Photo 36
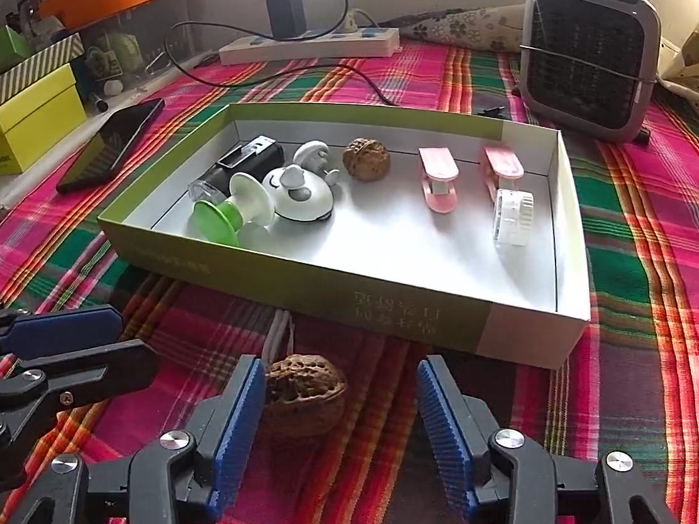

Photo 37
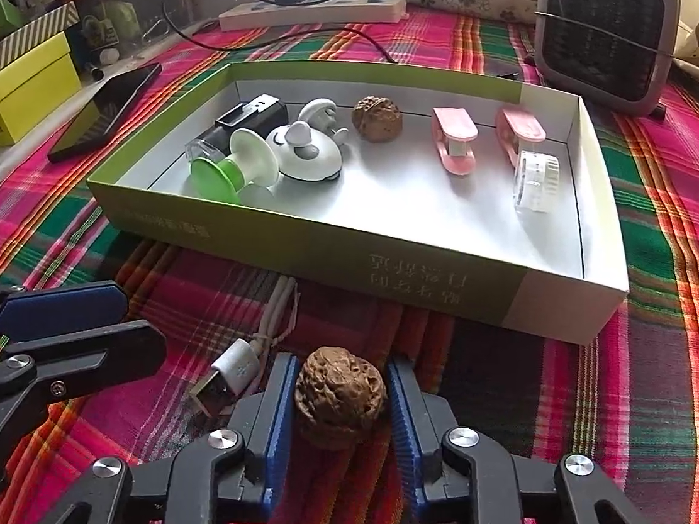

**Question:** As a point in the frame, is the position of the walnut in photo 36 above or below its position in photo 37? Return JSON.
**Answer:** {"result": "above"}

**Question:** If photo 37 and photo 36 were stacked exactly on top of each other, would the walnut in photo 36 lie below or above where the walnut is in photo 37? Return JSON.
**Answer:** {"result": "above"}

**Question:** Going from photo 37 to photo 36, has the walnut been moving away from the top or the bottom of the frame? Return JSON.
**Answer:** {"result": "the bottom"}

